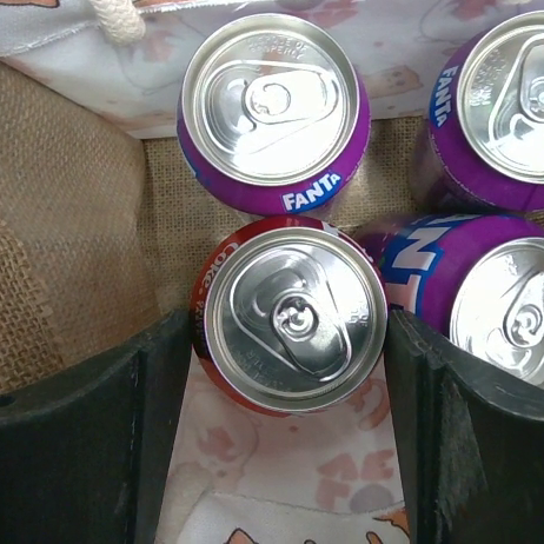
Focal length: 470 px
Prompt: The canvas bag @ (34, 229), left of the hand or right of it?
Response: left

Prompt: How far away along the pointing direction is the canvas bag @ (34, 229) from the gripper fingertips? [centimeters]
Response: approximately 2.2 centimeters

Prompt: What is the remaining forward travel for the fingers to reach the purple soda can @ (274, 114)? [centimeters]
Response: approximately 4.0 centimeters

